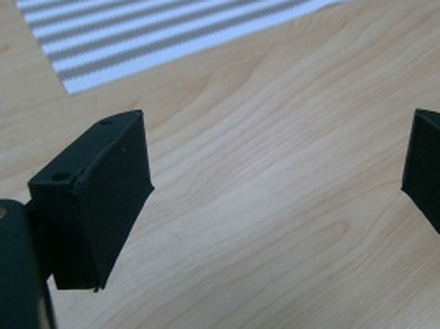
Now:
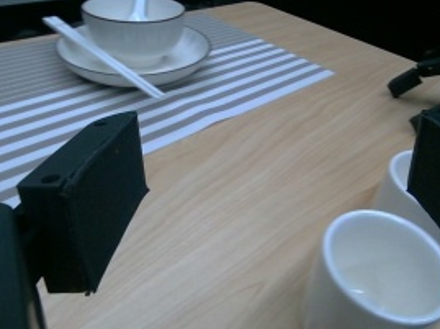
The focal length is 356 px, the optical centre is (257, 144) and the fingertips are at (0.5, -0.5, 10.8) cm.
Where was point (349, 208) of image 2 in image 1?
out of view
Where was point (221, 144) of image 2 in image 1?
[339, 29]
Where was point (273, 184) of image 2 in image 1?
[406, 76]
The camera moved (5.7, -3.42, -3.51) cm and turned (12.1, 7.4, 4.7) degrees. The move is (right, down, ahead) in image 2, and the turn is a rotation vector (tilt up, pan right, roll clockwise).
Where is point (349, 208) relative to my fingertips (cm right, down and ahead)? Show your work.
Match in image 1: out of view, so can't triangulate
Depth by eye ≈ 29.5 cm
Right of the camera = (x - centre x) × depth / focal length = (349 - 257) × 29.5 / 356 = 7.6 cm
Down from the camera = (y - centre y) × depth / focal length = (208 - 144) × 29.5 / 356 = 5.3 cm
Offset = (right, down, depth) - fingertips = (7.6, 5.3, 29.5) - (0.5, -0.5, 10.8) = (7.1, 5.8, 18.7) cm
Is that point where the fingertips would close? no
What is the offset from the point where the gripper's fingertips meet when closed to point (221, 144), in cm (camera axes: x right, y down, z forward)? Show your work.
Match in image 1: (339, 29)
Lens distortion: small
Without the rotation = (339, 29) rotated by (-12.1, -7.4, -4.7) degrees = (283, 105)
Disparity in x = 283 - 221 = 62 px
Pixels from centre = 283 - 257 = 26 px
Depth = (focal length × move right - pixels from centre × move ahead) / disparity = (356 × 5.7 - 26 × (-3.51)) / 62 = (2029.2 - (-91.26)) / 62 = 2120.46 / 62 = 34.2 cm
Right of the camera = (x - centre x) × depth / focal length = (221 - 257) × 34.2 / 356 = -3.5 cm
Down from the camera = (y - centre y) × depth / focal length = (144 - 144) × 34.2 / 356 = 0.0 cm
Offset = (right, down, depth) - fingertips = (-3.5, 0.0, 34.2) - (0.5, -0.5, 10.8) = (-4.0, 0.5, 23.4) cm
Is that point where the fingertips would close? no
